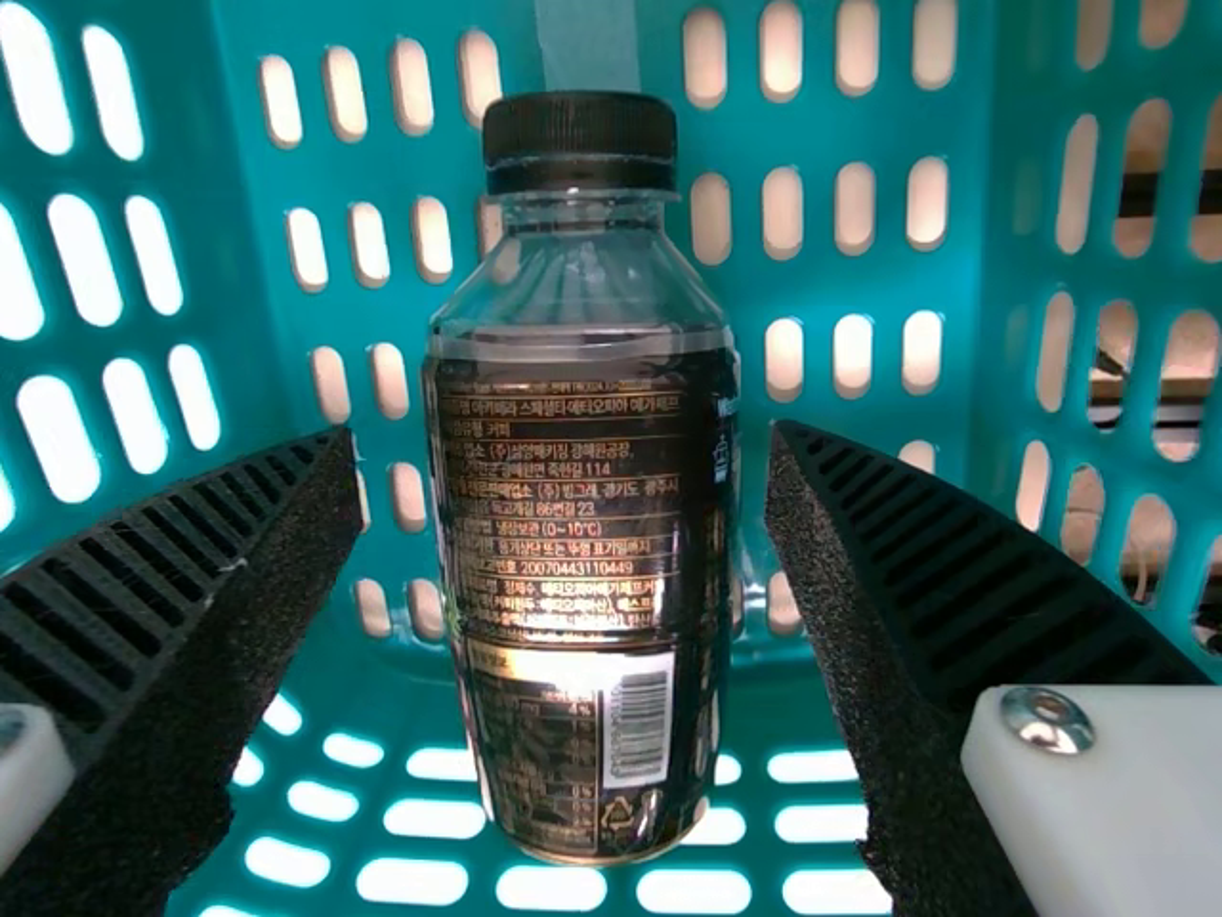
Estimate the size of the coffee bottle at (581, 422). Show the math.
Real size ≈ 16.3 cm
Opposite edges: (581, 92), (581, 864)
Apparent size = 864 - 92 = 772 px
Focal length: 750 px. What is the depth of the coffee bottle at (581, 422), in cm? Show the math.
Distance = focal length · real size / apparent size = 750 · 16.3 / 772 = 15.8 cm
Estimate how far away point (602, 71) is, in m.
0.183
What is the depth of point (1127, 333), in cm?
14.8
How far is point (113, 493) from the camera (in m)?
0.161
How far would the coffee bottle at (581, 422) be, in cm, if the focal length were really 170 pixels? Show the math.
Distance = focal length · real size / apparent size = 170 · 16.3 / 772 = 3.6 cm
